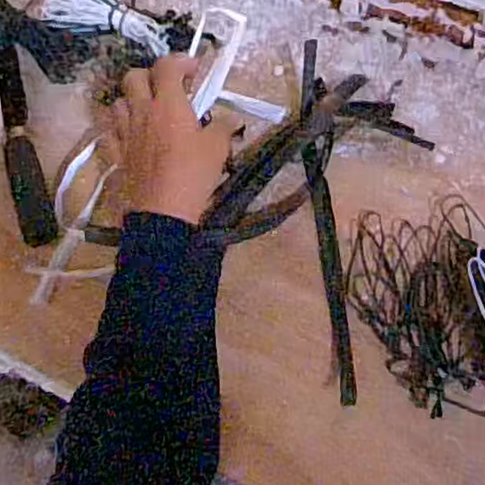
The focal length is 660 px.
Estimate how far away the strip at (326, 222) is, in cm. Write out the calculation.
Edges: (307, 40), (343, 406)
True span ~ 28.9 cm
Span in pixels = sqrt((343 - 307)**2 + (406 - 40)**2) = 368 px
Distance = focal length * true span / span in pixels = 660 * 28.9 / 368 = 51.8 cm
